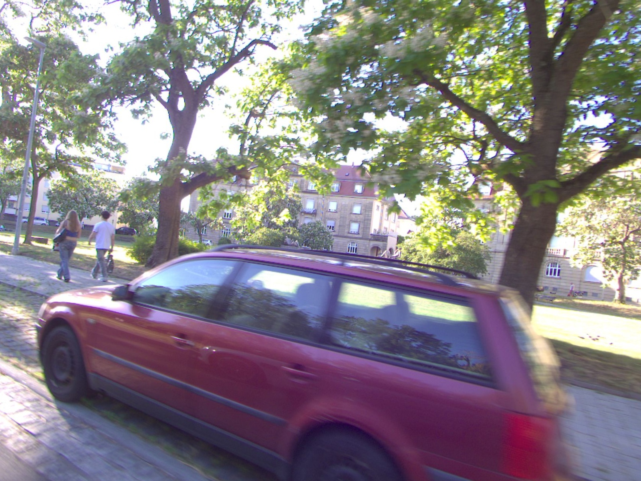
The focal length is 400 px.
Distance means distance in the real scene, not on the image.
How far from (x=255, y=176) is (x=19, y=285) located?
885 cm

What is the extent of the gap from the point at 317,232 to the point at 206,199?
171ft

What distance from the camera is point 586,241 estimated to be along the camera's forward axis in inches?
1534

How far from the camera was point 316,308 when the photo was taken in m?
3.83

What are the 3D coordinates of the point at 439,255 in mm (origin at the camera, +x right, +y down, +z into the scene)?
(13783, 1737, 46556)

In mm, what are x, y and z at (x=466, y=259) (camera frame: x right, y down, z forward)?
(15821, 1969, 43510)

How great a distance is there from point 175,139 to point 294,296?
9564 mm

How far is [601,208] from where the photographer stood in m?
40.0

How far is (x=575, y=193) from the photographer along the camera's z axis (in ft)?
23.0

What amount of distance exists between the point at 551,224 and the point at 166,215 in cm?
983

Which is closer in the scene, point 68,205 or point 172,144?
point 172,144

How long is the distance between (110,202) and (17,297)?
65384 mm

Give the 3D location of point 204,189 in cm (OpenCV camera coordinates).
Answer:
(-401, -169, 1362)

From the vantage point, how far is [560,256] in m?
60.6

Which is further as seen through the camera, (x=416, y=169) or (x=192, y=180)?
(x=192, y=180)

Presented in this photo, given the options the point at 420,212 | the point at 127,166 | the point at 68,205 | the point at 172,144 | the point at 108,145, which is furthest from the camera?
the point at 68,205

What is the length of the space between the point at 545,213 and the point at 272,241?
4946 centimetres

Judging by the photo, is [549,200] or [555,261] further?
[555,261]

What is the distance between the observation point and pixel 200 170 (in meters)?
10.5

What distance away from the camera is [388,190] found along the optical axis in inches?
241

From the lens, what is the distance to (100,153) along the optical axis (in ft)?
51.5

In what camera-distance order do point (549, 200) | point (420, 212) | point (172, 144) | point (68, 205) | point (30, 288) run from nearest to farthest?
point (549, 200) → point (30, 288) → point (172, 144) → point (420, 212) → point (68, 205)

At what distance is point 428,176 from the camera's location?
20.7ft
